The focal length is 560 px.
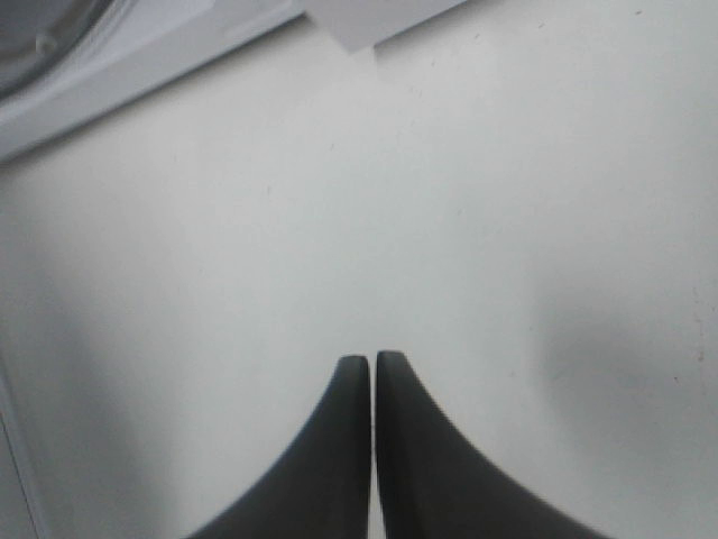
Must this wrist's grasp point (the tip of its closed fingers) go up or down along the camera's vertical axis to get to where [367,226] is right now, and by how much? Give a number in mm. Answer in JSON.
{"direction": "up", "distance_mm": 40}

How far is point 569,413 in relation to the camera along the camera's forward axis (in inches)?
7.38

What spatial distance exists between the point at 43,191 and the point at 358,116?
20.3cm

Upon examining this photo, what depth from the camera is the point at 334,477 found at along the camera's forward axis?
0.07m

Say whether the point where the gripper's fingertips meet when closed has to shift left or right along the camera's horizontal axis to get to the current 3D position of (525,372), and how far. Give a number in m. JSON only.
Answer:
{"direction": "right", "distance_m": 0.057}

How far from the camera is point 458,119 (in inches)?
8.92

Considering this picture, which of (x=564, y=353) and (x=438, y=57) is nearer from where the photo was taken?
(x=564, y=353)

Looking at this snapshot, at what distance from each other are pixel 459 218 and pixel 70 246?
219 millimetres

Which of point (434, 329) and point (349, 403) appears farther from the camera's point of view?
point (434, 329)

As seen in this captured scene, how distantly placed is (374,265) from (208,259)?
3.50 inches

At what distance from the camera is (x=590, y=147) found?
0.663 feet

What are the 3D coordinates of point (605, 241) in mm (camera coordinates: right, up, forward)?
(84, 2, 194)

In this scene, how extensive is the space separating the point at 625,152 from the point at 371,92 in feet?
0.35

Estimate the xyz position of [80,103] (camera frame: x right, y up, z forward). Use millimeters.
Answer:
(-147, 76, 299)

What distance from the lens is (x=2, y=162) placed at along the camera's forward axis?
351 mm

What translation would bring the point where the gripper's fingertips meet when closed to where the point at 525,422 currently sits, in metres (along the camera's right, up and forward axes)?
(0.056, -0.028, 0.072)

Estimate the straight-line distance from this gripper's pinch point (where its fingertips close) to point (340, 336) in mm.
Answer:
106

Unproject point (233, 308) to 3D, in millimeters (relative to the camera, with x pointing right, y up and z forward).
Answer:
(-57, -27, 255)

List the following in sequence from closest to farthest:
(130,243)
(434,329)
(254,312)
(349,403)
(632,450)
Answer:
(349,403) < (632,450) < (434,329) < (254,312) < (130,243)

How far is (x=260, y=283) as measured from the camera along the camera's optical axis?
0.25m

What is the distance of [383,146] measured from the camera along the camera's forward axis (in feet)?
0.78

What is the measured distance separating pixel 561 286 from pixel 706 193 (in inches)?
2.13

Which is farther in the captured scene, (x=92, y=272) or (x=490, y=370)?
(x=92, y=272)

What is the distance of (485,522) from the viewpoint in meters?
0.06

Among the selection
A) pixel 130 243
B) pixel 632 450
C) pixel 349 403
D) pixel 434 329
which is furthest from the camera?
pixel 130 243

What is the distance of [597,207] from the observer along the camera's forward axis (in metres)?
0.20

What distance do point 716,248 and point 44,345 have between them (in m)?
0.31
